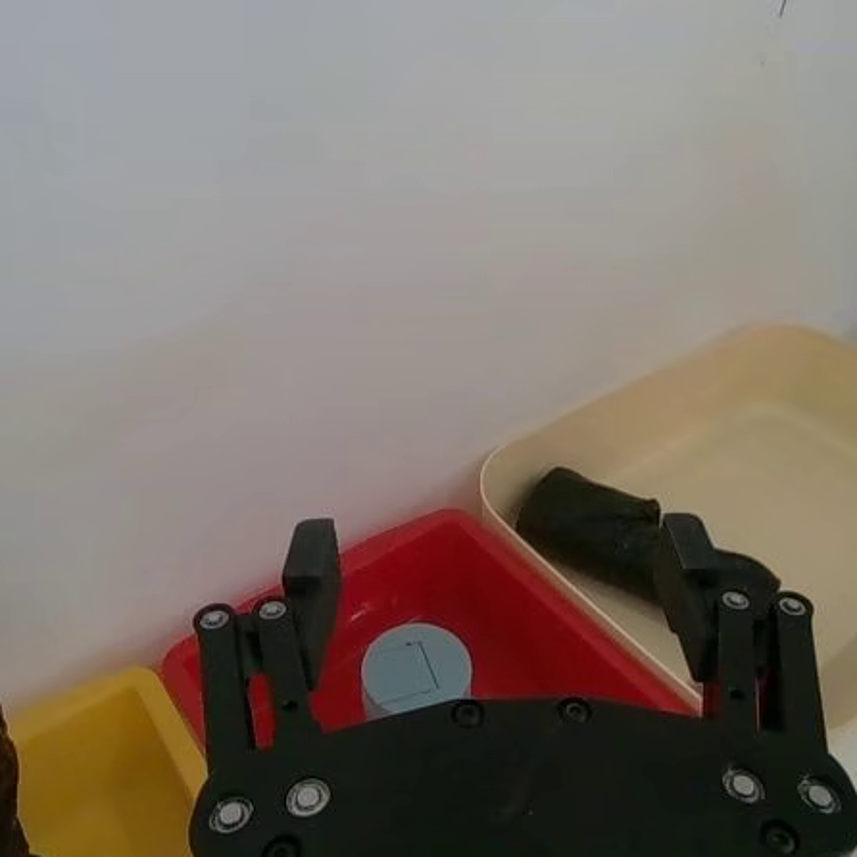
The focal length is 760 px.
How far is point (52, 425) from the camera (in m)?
0.292
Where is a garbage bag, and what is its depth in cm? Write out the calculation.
Pixel: (615, 538)
Edge pixels: (580, 572), (611, 488)
Size in pixels = √((611 - 580)² + (572 - 488)²) = 90 px
True size ≈ 5.8 cm
Distance from the camera = focal length · true size / size in pixels = 760 · 5.8 / 90 = 49.0 cm
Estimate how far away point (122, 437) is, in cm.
31.3
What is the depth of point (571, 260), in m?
0.435
